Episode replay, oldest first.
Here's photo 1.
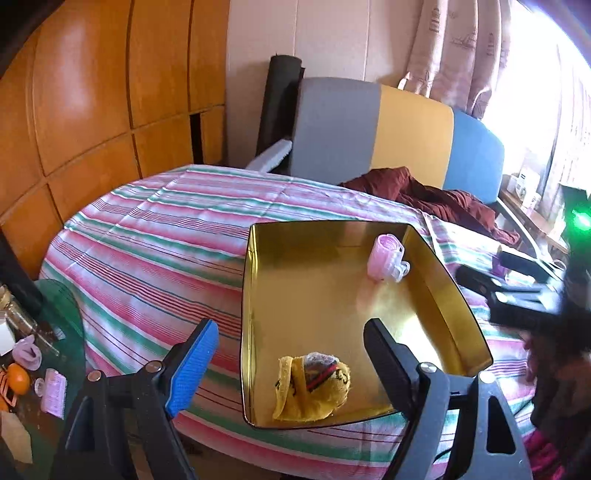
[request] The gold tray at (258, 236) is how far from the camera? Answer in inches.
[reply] 13.9
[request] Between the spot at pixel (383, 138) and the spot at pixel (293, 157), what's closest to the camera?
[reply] spot at pixel (383, 138)
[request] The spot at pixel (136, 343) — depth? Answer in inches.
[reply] 8.9
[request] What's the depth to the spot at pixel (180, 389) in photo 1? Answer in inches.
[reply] 2.6
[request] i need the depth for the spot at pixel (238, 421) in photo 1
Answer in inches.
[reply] 7.1
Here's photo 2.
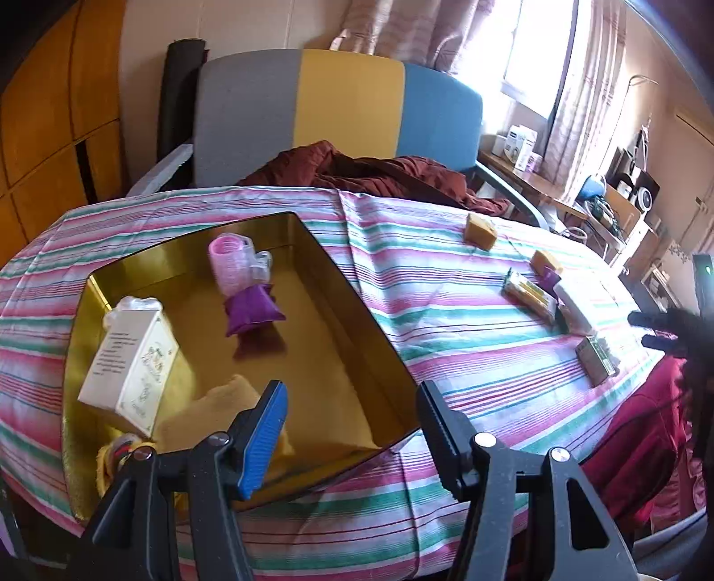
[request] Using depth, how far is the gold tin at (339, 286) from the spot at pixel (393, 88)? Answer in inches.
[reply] 37.4
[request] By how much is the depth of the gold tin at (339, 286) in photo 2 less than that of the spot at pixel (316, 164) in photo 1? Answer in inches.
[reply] 29.8
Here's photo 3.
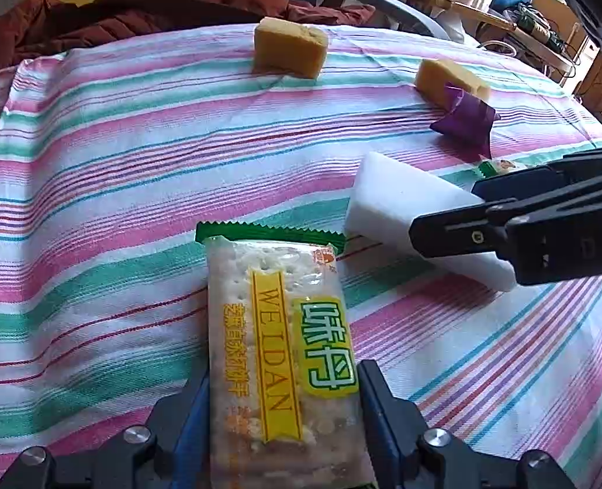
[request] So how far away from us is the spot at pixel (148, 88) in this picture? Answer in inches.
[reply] 9.4
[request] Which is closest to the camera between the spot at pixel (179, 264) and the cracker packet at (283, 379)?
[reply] cracker packet at (283, 379)
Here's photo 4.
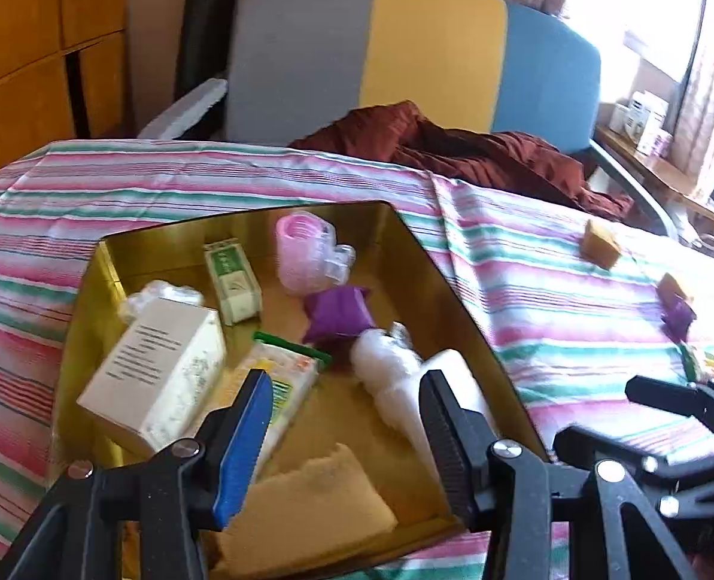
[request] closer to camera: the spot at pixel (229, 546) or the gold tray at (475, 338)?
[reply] spot at pixel (229, 546)
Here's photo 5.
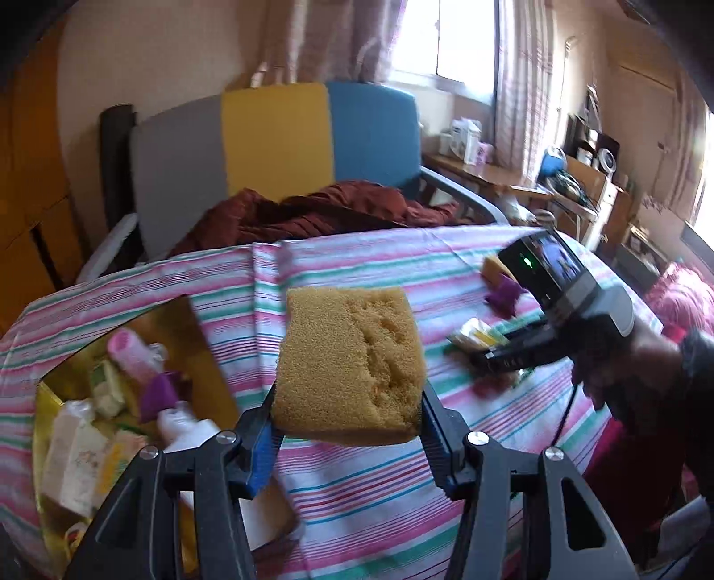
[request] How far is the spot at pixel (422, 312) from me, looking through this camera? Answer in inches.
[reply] 14.1
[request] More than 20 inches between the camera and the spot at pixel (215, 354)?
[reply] no
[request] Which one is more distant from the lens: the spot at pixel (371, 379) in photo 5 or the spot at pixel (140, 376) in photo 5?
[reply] spot at pixel (140, 376) in photo 5
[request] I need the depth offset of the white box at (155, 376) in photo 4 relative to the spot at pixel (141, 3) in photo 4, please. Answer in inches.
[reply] -26.2
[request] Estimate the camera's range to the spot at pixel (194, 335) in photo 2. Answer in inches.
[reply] 9.6
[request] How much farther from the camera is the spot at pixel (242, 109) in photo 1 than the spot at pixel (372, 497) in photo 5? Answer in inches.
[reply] 39.0
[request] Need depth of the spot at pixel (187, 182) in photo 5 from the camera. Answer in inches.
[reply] 30.1
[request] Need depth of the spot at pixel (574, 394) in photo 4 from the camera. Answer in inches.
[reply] 10.8
